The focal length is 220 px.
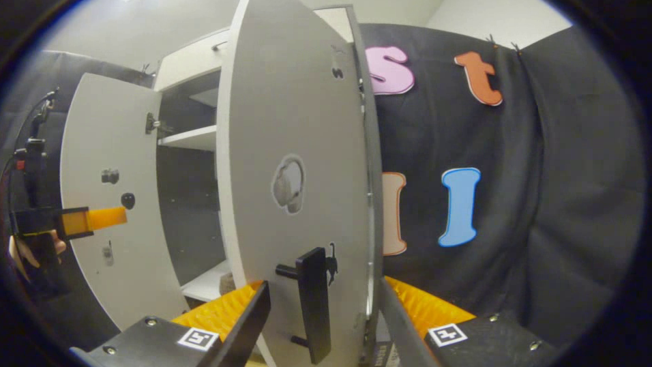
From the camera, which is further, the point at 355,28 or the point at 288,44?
the point at 355,28

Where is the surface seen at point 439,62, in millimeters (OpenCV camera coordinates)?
(402, -489, 585)

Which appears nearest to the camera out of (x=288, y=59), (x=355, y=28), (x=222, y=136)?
(x=222, y=136)

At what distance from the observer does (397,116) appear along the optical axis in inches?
24.25

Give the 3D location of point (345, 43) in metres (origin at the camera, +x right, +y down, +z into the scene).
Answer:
(0.036, -0.284, 0.314)

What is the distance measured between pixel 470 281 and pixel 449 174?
494 mm

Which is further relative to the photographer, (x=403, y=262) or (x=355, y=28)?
(x=403, y=262)

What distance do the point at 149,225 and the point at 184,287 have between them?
0.233 metres

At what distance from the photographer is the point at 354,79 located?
324 mm

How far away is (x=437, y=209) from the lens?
2.052 ft

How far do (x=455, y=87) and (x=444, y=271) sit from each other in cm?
72.8

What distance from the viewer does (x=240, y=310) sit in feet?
0.313

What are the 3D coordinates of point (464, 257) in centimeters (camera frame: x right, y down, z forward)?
(50.1, 29.4, 62.8)

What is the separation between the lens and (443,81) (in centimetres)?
58.6

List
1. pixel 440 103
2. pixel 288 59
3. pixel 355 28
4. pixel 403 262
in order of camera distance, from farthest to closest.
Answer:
pixel 403 262, pixel 440 103, pixel 355 28, pixel 288 59

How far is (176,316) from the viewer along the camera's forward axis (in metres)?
0.368

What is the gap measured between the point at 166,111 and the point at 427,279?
1028mm

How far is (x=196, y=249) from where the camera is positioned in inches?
21.55

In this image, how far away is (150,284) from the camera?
0.327m

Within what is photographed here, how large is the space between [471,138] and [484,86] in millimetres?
254

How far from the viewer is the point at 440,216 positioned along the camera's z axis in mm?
627

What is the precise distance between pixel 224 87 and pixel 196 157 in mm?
574

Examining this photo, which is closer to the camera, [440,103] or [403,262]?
[440,103]
